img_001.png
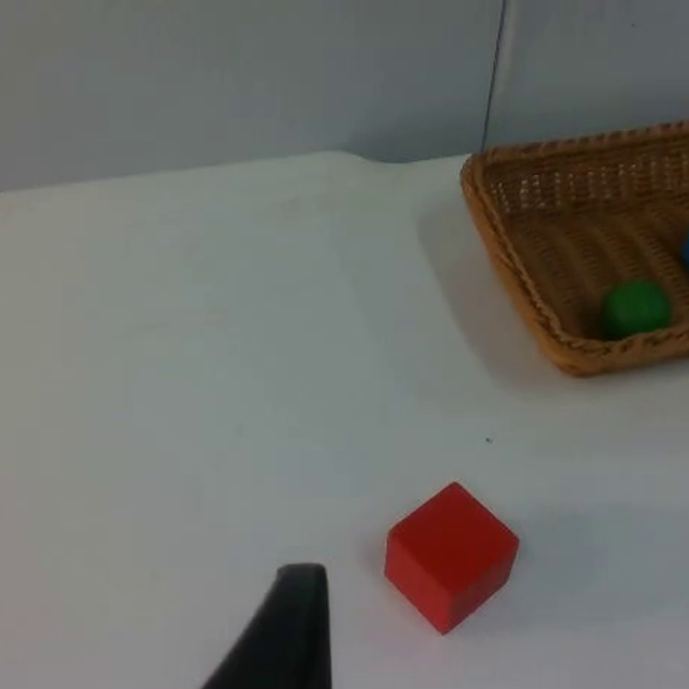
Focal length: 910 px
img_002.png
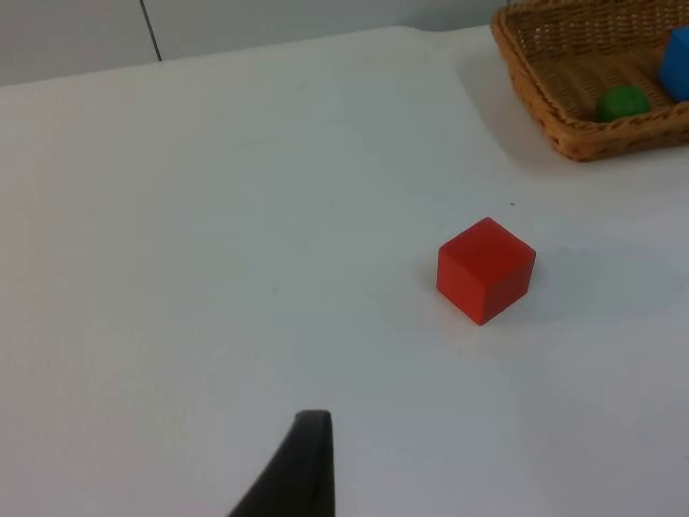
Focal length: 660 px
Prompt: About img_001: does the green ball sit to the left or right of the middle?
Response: right

